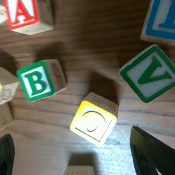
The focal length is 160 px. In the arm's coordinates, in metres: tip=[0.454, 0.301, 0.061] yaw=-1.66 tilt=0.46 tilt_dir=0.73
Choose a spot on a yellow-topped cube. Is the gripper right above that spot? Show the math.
Yellow-topped cube: pixel (94, 120)
Where the gripper would land: (81, 125)
Offset right in the picture ≈ 0.010 m
Offset up in the picture ≈ 0.006 m
Picture right, in the arm's axes = (cos(yaw), sin(yaw)) = (cos(-1.66), sin(-1.66)) = (-0.089, -0.996)
Picture up, in the arm's axes = (-sin(yaw), cos(yaw)) = (0.996, -0.089)
Move = offset right · picture right + offset up · picture up = 0.010 · (-0.089, -0.996) + 0.006 · (0.996, -0.089) = (0.005, -0.010) m
Goal = tip + move = (0.454, 0.301) + (0.005, -0.010) = (0.459, 0.291) m
Distance to move = √(0.005² + (-0.010)²) = 0.011 m
Lined up (within 0.02 m)? 0.011 < 0.02, so yes
